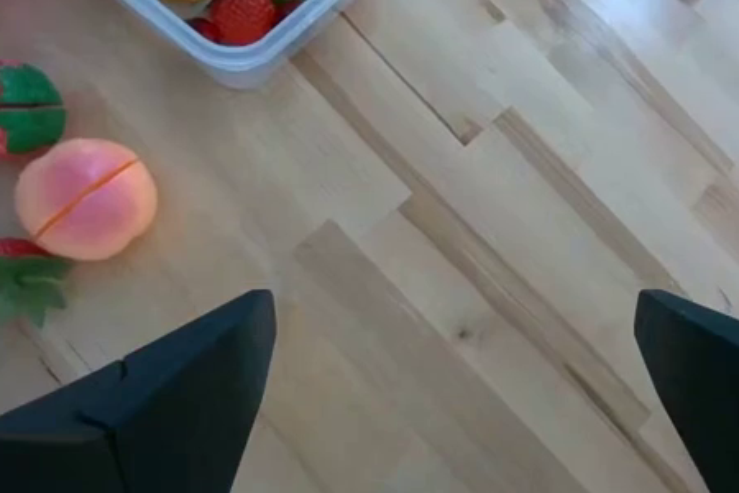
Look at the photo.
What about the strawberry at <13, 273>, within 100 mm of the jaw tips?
no
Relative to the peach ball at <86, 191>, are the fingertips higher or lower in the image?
lower
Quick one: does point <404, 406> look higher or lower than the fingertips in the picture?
lower
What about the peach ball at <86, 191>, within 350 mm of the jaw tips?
yes
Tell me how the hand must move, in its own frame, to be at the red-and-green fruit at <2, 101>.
187 mm left, 25 mm up and 130 mm forward
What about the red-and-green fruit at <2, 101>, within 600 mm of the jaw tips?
yes
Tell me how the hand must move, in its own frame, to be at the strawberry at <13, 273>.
177 mm left, 41 mm down and 99 mm forward
